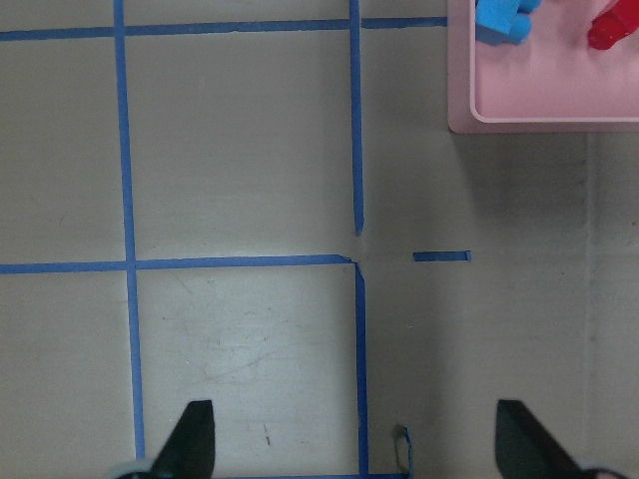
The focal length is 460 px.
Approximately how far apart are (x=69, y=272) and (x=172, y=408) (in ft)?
0.594

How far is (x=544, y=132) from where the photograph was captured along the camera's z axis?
47.7 centimetres

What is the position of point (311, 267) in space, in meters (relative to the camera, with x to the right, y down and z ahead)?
(-0.014, 0.031, 0.486)

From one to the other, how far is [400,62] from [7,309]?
1.603 ft

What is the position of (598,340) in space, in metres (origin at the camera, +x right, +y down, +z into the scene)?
(0.292, 0.109, 0.490)

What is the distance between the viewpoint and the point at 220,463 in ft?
1.640

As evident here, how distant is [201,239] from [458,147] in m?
0.285

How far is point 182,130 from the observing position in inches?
18.78

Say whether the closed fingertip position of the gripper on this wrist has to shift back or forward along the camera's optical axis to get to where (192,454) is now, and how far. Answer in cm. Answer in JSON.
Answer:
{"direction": "back", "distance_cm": 3.9}

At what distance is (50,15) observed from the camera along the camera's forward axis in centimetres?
47.0

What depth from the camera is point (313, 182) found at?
0.480 m

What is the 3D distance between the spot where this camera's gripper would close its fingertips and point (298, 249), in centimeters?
33.0

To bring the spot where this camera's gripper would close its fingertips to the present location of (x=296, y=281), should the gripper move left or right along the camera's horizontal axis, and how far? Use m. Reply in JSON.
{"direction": "left", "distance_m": 0.041}

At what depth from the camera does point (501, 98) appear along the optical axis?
474mm

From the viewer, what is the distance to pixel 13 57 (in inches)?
18.60

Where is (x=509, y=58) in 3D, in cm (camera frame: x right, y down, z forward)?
(19.0, -18.4, 47.1)

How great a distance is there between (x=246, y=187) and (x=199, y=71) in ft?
0.417

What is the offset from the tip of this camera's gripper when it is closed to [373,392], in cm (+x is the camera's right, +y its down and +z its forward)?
(4.2, 10.7, 33.4)

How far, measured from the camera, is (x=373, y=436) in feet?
1.632

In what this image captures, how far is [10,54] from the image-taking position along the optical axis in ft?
1.550

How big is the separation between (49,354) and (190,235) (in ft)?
0.656

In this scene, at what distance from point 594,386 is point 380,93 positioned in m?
0.386
